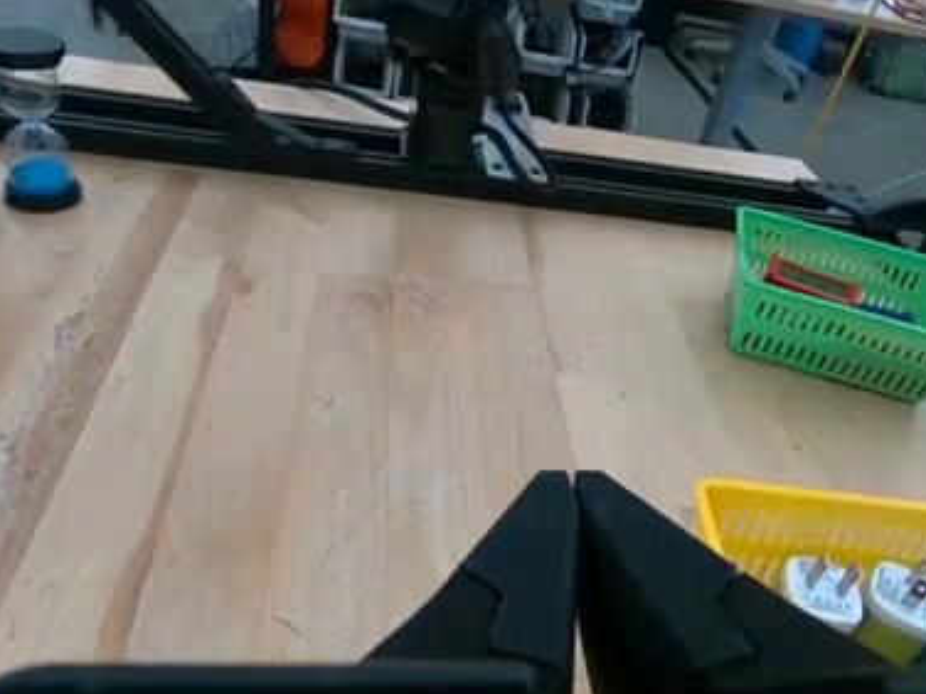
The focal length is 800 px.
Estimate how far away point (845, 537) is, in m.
0.34
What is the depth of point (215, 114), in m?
0.56
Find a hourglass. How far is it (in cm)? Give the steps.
Position in the image: (20, 52)
Edge pixels: (15, 27), (53, 210)
Size in pixels = √((53 - 15)² + (210 - 27)²) = 187 px
Physical size ≈ 10.6 cm
Distance = focal length · physical size / size in pixels = 800 · 10.6 / 187 = 45.3 cm
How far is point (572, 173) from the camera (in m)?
0.66
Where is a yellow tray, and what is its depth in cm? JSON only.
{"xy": [769, 522], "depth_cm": 33.2}
